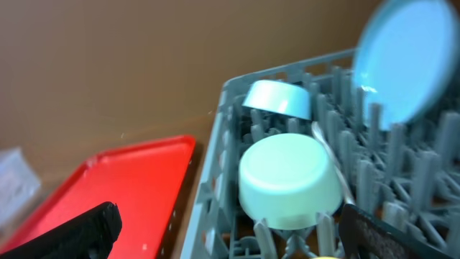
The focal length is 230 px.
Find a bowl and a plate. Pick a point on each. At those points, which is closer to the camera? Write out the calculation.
Bowl: at (288, 179), depth ≈ 22.3 cm
Plate: at (406, 61), depth ≈ 31.7 cm
Comparison: 22.3 < 31.7
Closer to the camera: bowl
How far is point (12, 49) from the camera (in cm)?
58.7
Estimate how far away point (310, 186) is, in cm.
21.7
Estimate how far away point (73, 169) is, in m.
0.58
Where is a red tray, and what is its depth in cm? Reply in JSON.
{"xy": [108, 194], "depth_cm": 44.6}
